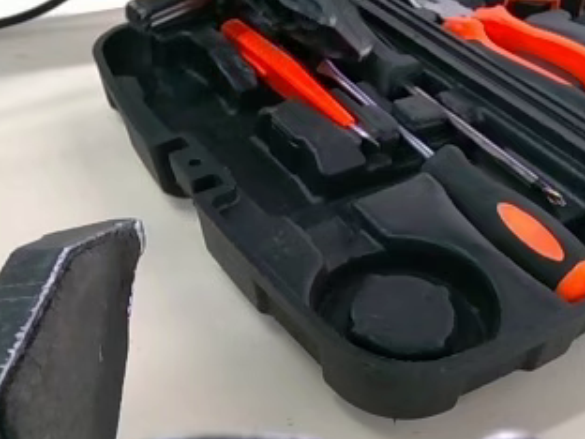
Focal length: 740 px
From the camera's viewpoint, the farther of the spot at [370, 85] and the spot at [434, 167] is the spot at [370, 85].
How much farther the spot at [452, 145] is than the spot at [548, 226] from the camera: 61 millimeters.
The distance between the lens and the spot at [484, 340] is 214 millimeters.
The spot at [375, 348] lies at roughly 214 millimeters from the camera.
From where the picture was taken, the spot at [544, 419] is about 216 millimeters away.
